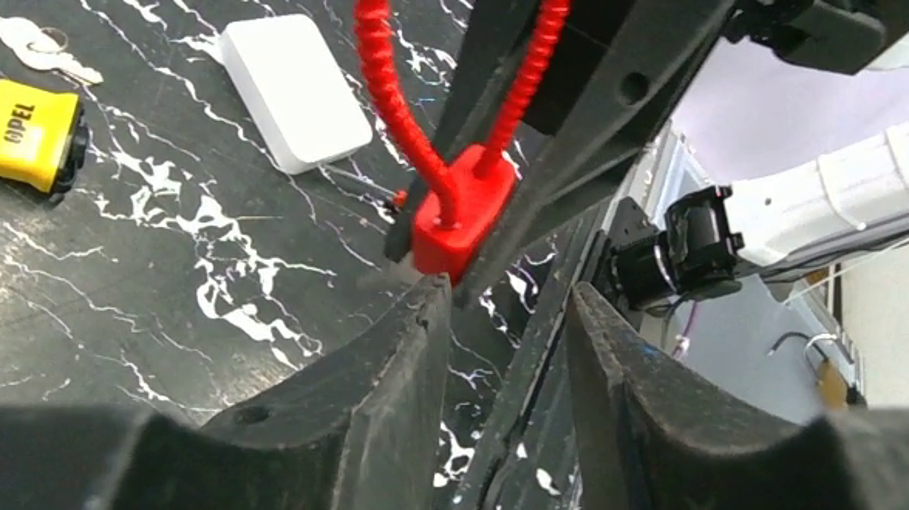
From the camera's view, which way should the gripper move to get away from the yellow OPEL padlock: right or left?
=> Right.
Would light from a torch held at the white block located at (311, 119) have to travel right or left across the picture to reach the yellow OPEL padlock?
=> Left.
